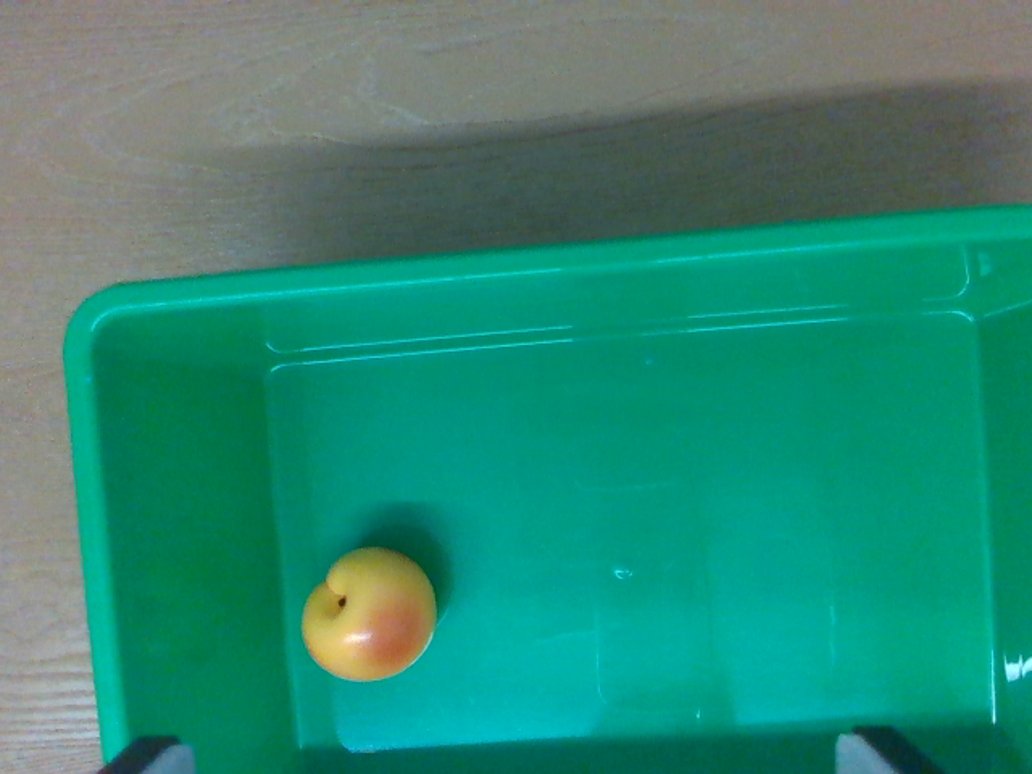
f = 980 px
> In the real world, how wide is the small yellow-orange fruit in cm? Tell me briefly.
I'd put it at 5.6 cm.
> what is distance between the light wooden table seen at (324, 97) and the green plastic bin seen at (482, 274)
In cm, please. Tell me briefly.
Around 18.4 cm, point to point.
